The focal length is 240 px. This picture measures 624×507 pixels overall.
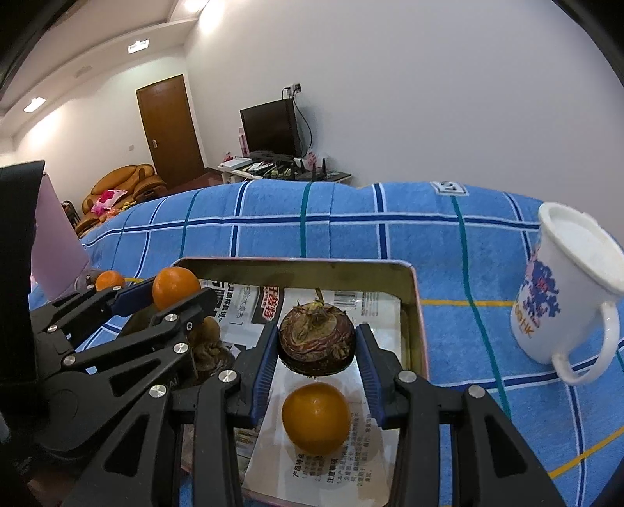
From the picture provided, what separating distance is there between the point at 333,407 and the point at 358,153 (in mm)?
1464

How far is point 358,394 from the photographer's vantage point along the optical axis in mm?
134

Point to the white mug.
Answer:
(565,288)

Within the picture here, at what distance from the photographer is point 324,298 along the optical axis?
0.191 metres

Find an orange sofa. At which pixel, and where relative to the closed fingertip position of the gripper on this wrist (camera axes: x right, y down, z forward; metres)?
(118, 184), offset (-2.954, -1.312, 2.394)

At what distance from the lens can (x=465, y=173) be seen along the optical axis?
2.892ft

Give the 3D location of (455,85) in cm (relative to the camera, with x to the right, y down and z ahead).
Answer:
(60.5, -79.1, 66.7)

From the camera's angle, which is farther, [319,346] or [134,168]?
[134,168]

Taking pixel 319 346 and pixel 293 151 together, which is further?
pixel 293 151

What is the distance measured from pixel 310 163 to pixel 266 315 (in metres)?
1.459

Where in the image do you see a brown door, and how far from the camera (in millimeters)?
(170, 130), 3090 millimeters

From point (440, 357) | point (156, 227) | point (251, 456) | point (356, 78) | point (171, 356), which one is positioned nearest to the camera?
point (171, 356)

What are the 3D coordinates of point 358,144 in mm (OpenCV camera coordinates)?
(262, -741, 1278)

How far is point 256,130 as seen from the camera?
1754mm

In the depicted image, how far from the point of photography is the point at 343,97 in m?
1.154

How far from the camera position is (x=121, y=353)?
0.076m

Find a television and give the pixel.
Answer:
(270, 129)

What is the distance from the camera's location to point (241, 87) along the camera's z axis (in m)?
1.833

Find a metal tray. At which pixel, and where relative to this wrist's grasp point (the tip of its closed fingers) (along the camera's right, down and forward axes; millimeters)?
[296, 268], offset (-15, -37, 51)

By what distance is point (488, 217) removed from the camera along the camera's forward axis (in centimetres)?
18.7

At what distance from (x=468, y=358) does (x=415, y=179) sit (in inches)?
47.07

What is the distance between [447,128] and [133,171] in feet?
13.108
